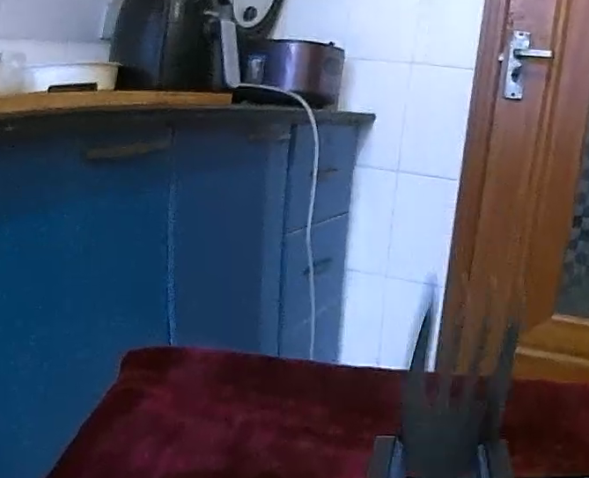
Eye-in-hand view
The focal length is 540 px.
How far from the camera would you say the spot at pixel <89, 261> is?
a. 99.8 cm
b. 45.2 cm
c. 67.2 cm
c
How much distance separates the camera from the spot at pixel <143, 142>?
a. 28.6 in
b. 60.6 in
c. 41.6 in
a
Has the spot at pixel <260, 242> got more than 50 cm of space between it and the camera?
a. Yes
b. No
a
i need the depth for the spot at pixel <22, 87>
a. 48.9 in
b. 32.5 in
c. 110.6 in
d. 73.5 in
b
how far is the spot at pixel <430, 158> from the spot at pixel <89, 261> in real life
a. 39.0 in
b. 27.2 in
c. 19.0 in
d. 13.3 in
a
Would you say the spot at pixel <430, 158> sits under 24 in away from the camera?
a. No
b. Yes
a
